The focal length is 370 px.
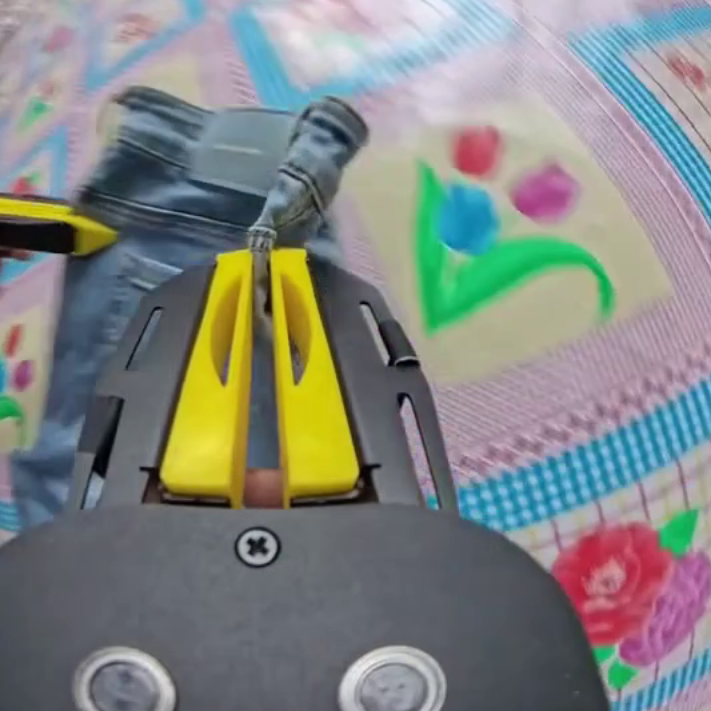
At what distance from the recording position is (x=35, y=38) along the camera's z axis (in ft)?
1.436

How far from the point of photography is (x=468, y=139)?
21.6 cm

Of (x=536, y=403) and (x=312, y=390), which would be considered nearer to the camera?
(x=312, y=390)

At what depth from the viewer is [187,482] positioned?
0.203 feet

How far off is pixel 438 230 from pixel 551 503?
0.168m

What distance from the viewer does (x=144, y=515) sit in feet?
0.164

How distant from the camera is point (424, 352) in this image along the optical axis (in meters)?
0.213

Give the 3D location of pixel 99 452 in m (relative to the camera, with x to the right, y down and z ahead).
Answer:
(-0.048, 0.022, 0.061)

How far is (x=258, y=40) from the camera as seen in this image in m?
0.265

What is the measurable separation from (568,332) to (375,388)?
0.164m

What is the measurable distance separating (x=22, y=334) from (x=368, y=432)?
0.416 metres

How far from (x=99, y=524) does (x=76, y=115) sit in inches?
21.20

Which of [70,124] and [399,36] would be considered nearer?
[399,36]

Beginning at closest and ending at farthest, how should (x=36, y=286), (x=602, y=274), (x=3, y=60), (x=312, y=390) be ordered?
(x=312, y=390) < (x=602, y=274) < (x=36, y=286) < (x=3, y=60)

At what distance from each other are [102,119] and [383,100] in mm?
341

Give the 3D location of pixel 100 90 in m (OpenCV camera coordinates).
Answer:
(-0.322, -0.333, 0.317)

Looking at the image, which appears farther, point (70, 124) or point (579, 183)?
point (70, 124)

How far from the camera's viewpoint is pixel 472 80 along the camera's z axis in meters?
0.217

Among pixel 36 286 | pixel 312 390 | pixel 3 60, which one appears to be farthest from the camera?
pixel 3 60

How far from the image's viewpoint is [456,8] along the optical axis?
0.729 feet

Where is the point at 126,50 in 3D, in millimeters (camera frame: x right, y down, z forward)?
(-296, -402, 316)

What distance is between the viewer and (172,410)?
6.9 centimetres

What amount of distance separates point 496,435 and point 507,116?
0.198 m
